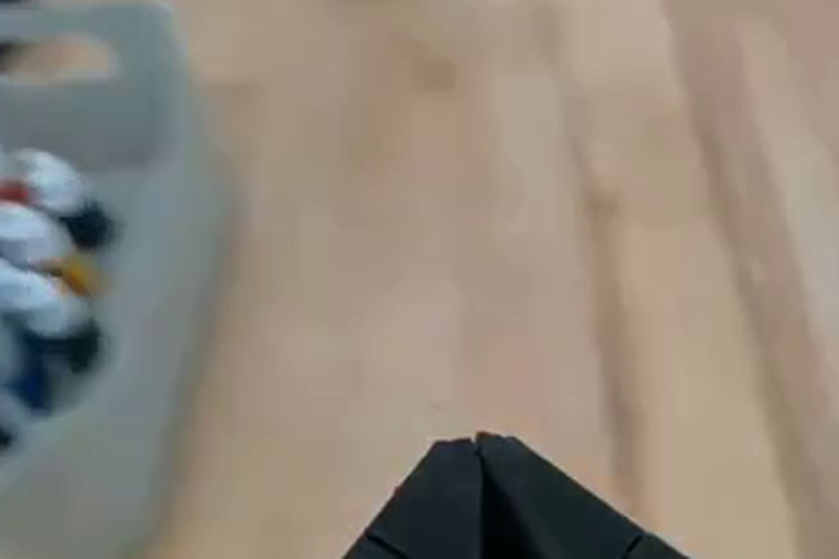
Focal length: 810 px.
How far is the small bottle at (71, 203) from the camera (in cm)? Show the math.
Actual size ~ 4.6 cm
Edge pixels: (18, 153), (109, 238)
Apparent size = sqrt((109 - 18)**2 + (238 - 153)**2) = 125 px
Distance from the camera = focal length * actual size / apparent size = 810 * 4.6 / 125 = 29.8 cm
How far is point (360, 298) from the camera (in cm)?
30.3
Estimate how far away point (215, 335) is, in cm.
30.3
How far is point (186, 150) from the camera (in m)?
0.29
